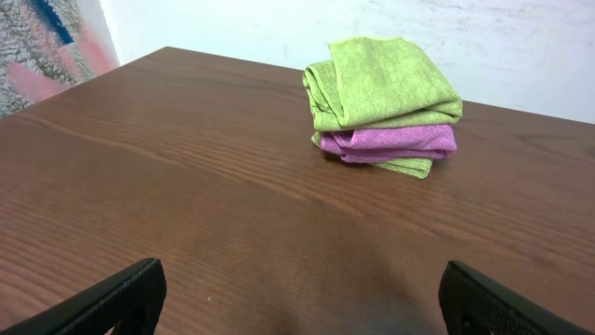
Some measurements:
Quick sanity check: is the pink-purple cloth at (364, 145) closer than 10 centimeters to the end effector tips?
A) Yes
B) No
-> B
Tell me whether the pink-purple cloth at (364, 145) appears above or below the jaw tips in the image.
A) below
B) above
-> B
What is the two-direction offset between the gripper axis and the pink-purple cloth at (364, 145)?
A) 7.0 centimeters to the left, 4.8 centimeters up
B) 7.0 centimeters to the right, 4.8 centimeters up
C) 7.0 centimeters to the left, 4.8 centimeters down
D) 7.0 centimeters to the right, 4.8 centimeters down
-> D
